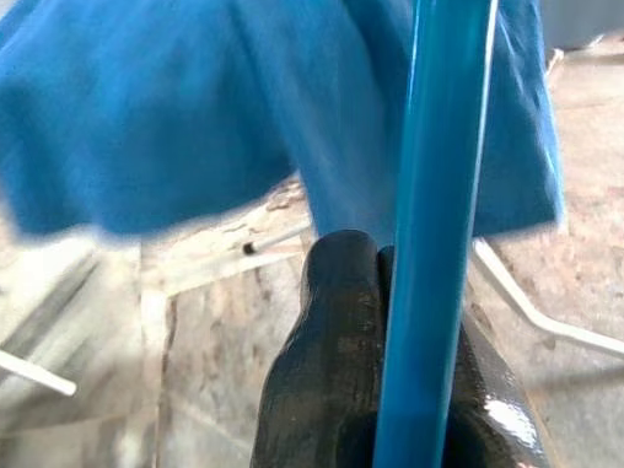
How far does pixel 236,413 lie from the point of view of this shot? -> It's 88.6 centimeters away.
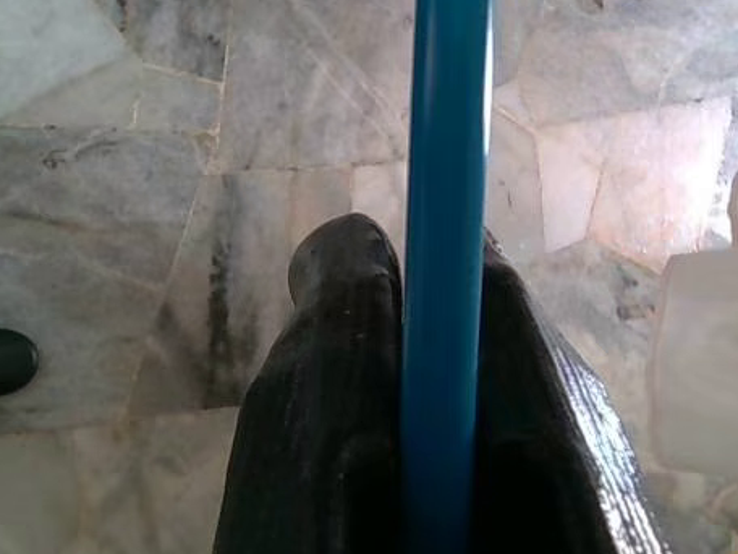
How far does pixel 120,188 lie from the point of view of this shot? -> It's 71.2 centimeters away.
